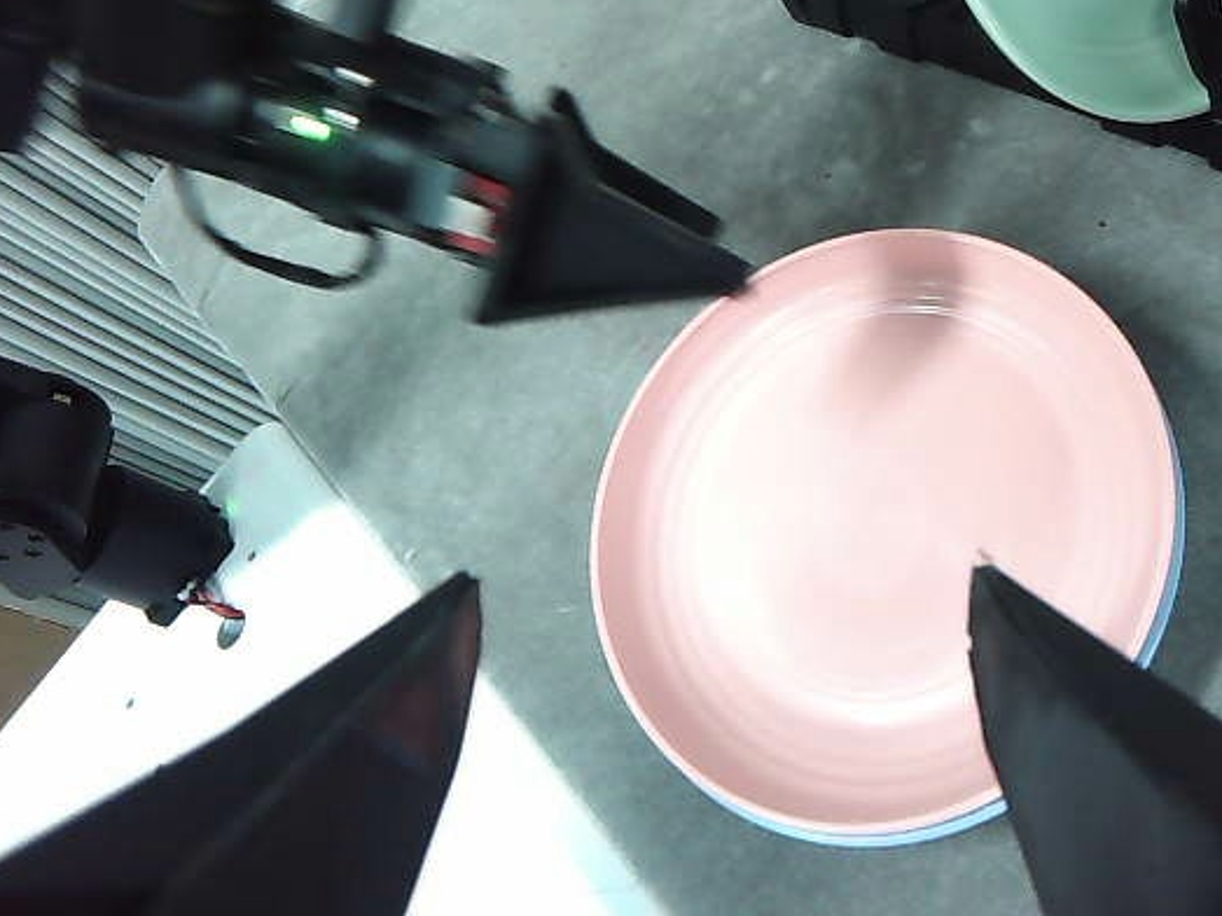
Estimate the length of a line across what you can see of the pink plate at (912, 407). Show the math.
Physical span ≈ 20.1 cm
Edges: (661, 747), (1095, 305)
Apparent span = √((1095 - 661)² + (747 - 305)²) = 619 px
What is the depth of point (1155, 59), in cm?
34.8
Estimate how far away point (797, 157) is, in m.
0.476
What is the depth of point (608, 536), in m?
0.393
